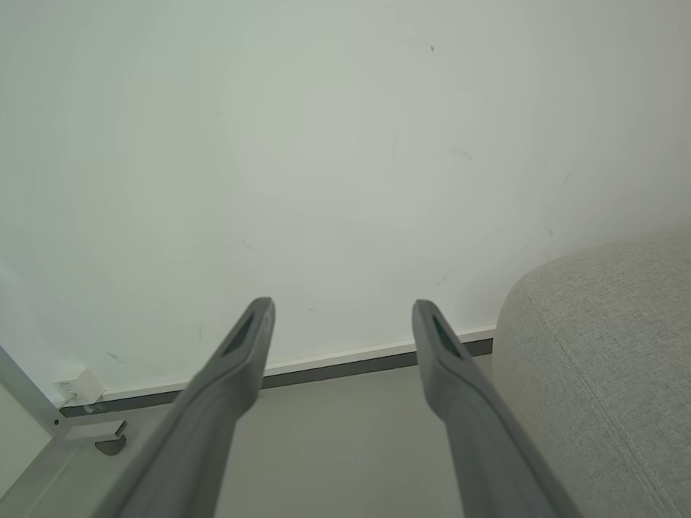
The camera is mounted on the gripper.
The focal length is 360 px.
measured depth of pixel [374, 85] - 559 millimeters
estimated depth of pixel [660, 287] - 292 millimeters
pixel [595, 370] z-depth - 267 millimeters
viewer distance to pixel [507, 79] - 536 millimeters
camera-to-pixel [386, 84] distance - 557 millimeters
